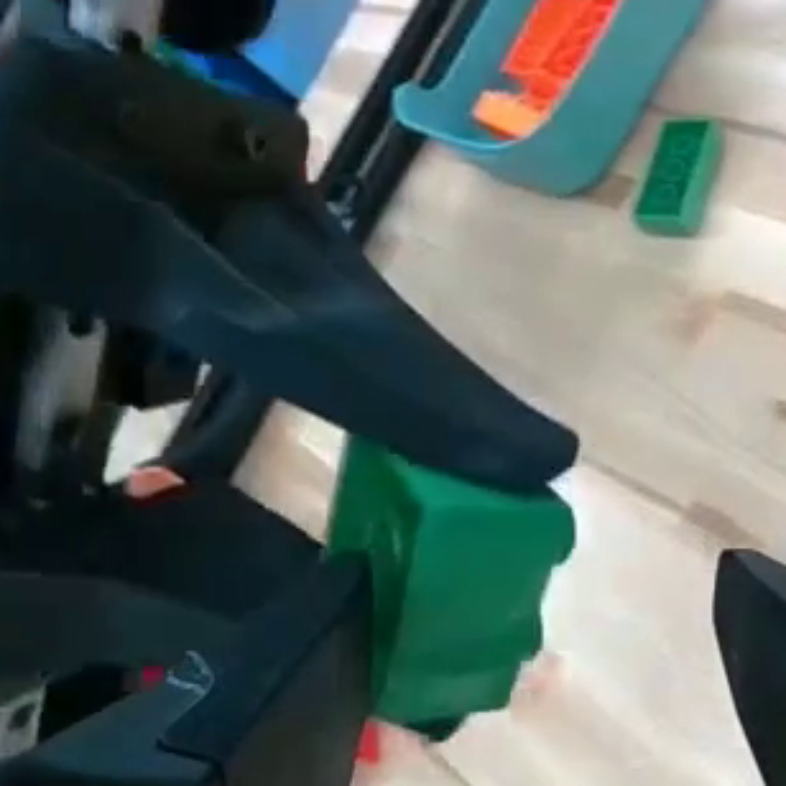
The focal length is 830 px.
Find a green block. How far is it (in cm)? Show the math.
Location: (465, 544)
Edge pixels: (397, 720), (463, 484)
Apparent span = √((463 - 397)² + (720 - 484)²) = 245 px
True span ≈ 3.1 cm
Depth = focal length × true span / apparent span = 830 × 3.1 / 245 = 10.5 cm
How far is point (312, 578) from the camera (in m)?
0.09
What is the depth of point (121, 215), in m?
0.10
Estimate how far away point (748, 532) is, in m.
0.41
